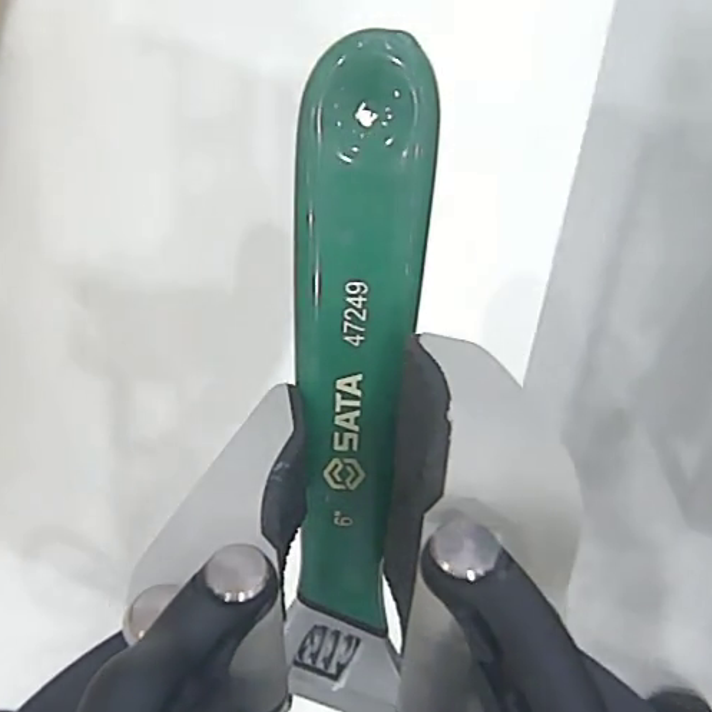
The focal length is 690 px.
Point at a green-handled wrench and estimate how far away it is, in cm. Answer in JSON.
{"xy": [368, 95], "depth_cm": 10.6}
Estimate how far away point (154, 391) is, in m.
0.284
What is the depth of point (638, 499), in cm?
86.4
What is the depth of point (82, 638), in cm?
30.3
